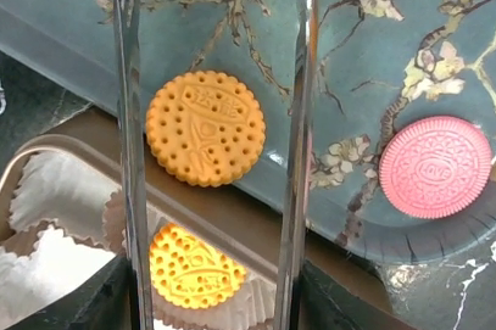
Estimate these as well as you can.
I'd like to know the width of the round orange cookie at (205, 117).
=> Around 46 millimetres across.
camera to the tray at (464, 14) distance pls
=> Maybe 180 millimetres.
